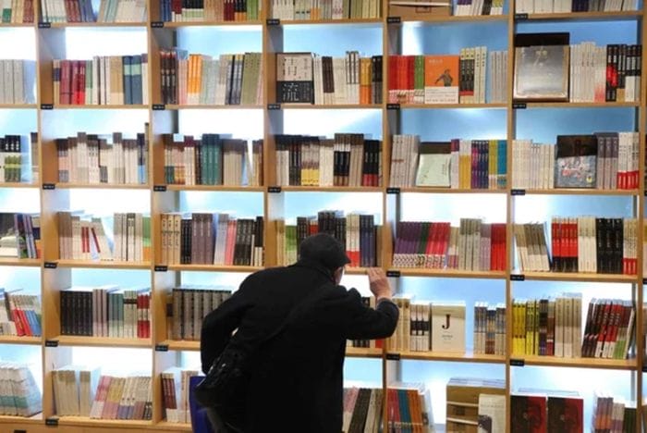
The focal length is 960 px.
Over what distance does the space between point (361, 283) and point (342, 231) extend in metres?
0.50

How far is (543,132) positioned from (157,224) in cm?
224

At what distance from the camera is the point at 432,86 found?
16.9 ft

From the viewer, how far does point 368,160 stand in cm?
525

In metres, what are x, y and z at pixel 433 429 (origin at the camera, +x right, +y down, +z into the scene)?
(0.60, 1.16, 5.25)

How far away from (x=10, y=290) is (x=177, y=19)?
2.04 m

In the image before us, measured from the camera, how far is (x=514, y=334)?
16.8 ft

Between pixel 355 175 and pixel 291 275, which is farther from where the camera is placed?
pixel 355 175

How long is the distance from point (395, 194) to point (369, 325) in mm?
1690

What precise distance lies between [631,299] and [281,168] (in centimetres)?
207

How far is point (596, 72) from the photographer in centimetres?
496

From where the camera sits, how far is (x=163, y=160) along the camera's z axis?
18.1 feet

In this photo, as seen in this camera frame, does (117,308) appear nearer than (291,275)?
No

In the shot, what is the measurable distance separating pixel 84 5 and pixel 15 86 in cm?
64

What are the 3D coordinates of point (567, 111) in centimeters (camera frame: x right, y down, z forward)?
(136, -59, 537)

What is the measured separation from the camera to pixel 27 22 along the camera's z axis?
5.50m

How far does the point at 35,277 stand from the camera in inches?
239

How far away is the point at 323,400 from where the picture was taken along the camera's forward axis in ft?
12.6

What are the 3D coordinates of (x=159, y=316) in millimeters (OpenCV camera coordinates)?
(-940, 575, 5512)

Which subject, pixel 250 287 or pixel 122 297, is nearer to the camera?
pixel 250 287

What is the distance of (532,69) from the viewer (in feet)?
16.5
